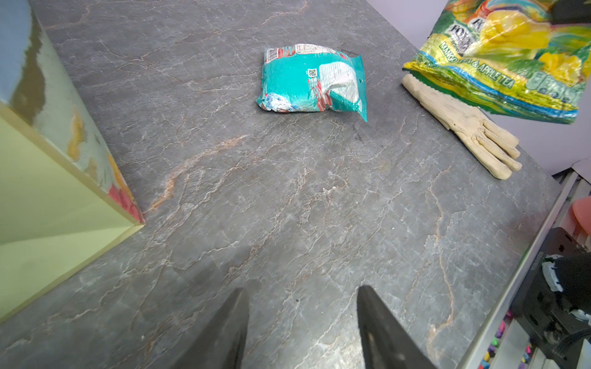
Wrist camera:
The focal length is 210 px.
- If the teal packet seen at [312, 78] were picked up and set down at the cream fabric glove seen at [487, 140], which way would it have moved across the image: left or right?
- right
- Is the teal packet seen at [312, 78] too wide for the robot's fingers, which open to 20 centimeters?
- no
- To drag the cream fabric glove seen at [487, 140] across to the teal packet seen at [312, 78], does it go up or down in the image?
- up
